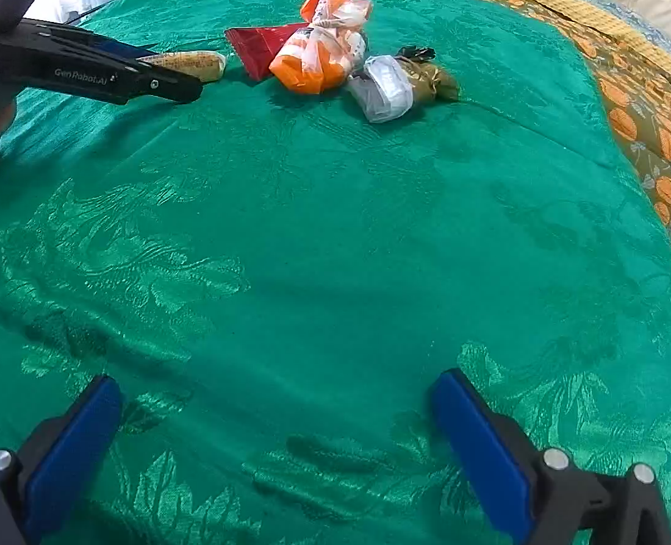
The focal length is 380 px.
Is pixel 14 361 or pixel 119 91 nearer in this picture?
pixel 14 361

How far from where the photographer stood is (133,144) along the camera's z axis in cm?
16.9

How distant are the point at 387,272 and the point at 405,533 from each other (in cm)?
8.7

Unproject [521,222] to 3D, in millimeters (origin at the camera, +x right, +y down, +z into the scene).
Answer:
(89, -23, 161)

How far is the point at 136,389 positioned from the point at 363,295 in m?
0.079

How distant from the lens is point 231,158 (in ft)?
0.544

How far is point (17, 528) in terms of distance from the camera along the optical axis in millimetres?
34

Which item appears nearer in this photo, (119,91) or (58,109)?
(119,91)

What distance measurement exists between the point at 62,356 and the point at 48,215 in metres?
0.079

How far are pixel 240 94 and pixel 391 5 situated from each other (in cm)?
28.8

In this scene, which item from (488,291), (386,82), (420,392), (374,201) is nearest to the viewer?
(420,392)

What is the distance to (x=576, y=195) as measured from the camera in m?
0.182

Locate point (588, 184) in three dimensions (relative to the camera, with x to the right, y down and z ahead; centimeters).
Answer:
(16.0, -5.4, 19.1)

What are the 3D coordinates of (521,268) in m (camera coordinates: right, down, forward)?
(0.078, -0.002, 0.143)

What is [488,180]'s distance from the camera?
17.7 cm

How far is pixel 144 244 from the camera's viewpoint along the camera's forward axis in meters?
0.130

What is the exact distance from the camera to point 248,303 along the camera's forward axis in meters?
0.120

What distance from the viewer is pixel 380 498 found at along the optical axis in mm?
88

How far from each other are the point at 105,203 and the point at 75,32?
143 mm

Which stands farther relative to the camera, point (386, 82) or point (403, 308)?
point (386, 82)

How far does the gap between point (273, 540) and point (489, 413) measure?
0.064 meters

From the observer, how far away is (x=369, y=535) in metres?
0.081

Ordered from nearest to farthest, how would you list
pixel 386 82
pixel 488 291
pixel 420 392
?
pixel 420 392 → pixel 488 291 → pixel 386 82
